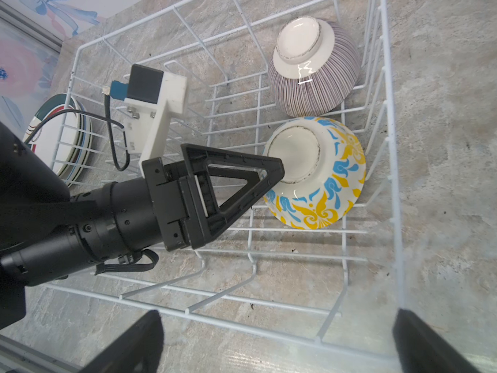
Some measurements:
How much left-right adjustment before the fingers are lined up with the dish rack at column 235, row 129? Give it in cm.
left 6

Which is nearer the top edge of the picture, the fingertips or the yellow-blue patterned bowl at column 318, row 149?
the yellow-blue patterned bowl at column 318, row 149

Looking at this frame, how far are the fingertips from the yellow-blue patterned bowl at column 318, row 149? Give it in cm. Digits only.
15

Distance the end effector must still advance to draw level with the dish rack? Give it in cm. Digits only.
30

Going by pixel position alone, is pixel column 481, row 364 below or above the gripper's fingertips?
below

